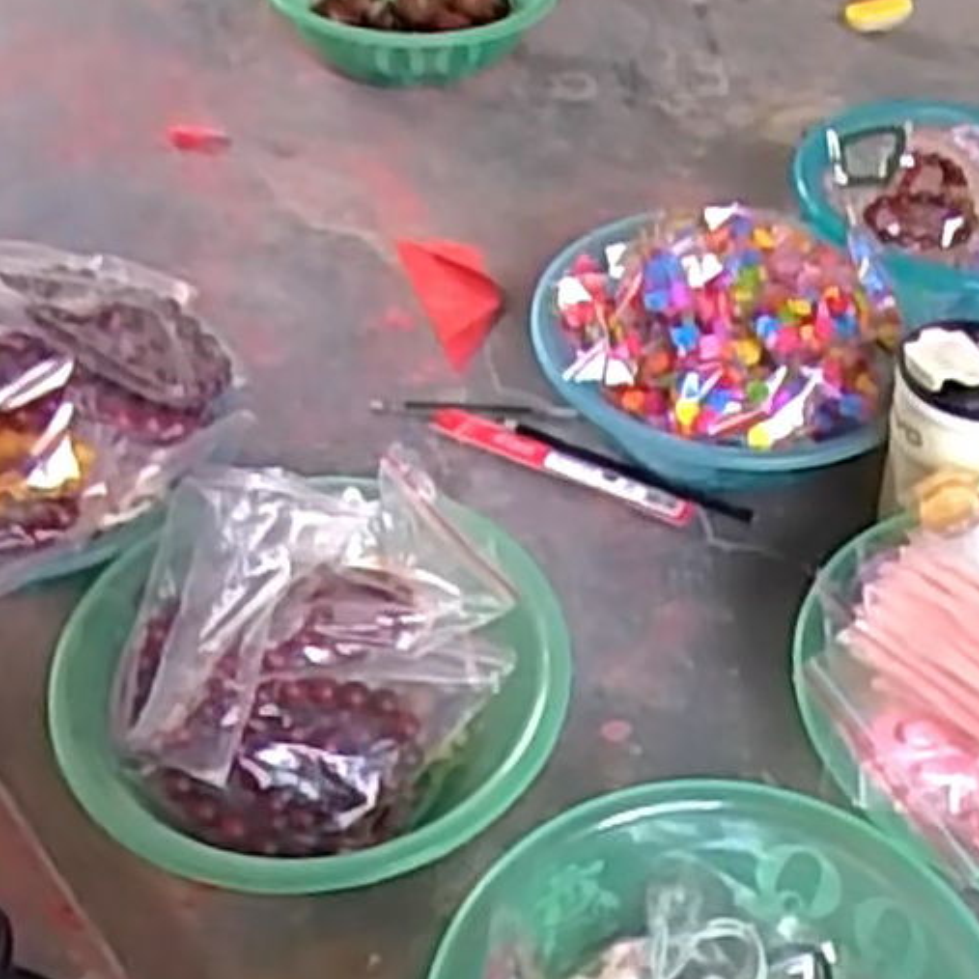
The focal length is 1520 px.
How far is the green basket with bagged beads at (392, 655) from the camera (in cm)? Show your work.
Edges: (49, 668), (570, 668)
Physical size ≈ 25.1 cm
Size in pixels = 570 - 49 = 521 px
Distance = focal length × physical size / size in pixels = 1520 × 25.1 / 521 = 73.2 cm
